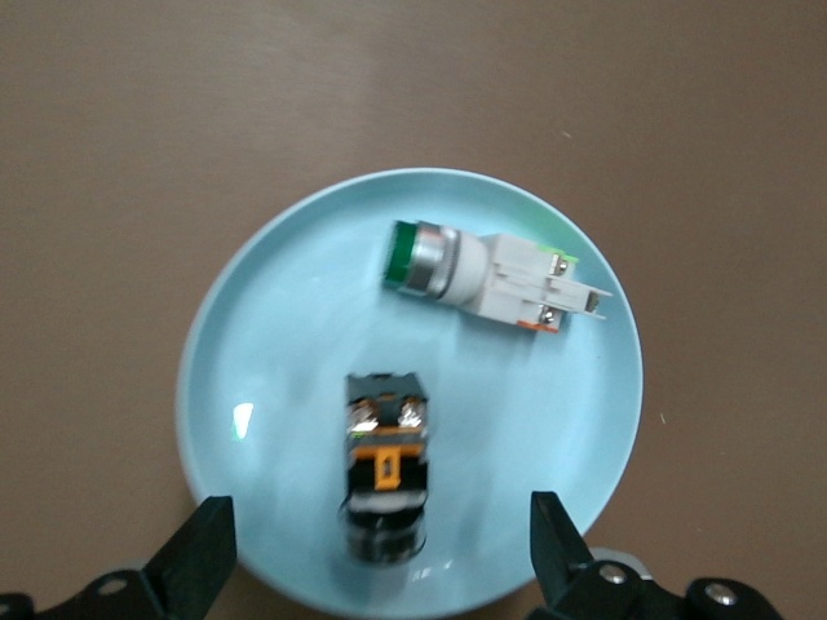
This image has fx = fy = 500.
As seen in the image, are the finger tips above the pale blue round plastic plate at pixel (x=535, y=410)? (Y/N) N.
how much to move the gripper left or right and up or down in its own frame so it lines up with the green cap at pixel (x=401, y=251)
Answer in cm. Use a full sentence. Aligning the claw with the green cap at pixel (x=401, y=251) in gripper coordinates takes 0.4 centimeters to the right and 8.3 centimeters up.
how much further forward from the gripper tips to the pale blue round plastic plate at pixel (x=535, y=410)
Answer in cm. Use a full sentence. Ignoring sideways offset, the pale blue round plastic plate at pixel (x=535, y=410) is ahead of the fingertips along the approach axis by 5.9 centimeters.
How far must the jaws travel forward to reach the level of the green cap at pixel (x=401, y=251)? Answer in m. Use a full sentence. The forward distance from the fingertips along the gripper's pointing direction to the green cap at pixel (x=401, y=251) is 0.021 meters.
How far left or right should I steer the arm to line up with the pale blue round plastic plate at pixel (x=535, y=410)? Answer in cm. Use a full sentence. Taken left-right from the claw, the pale blue round plastic plate at pixel (x=535, y=410) is located 6.2 centimeters to the right.
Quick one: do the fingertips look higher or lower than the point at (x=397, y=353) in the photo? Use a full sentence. In the photo, the fingertips appear lower than the point at (x=397, y=353).
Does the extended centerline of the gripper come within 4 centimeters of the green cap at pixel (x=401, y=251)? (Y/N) N.
